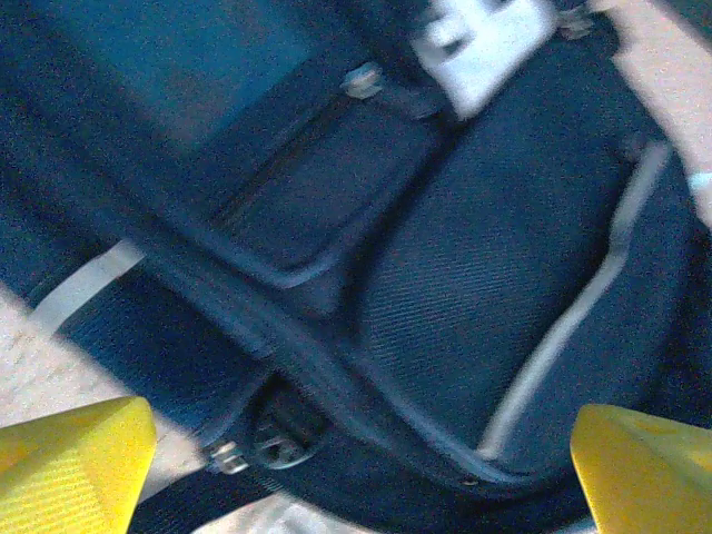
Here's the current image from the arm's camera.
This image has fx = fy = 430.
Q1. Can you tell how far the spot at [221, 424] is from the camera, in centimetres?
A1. I'd estimate 17.5 centimetres.

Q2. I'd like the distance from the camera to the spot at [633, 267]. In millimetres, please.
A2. The depth is 253 millimetres.

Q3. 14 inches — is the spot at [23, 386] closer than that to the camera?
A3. yep

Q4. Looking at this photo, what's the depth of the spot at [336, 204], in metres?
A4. About 0.185 metres.

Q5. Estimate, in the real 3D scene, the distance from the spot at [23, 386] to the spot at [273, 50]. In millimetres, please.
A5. About 178 millimetres.

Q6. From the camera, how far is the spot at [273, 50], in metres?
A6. Estimated at 0.181 metres.

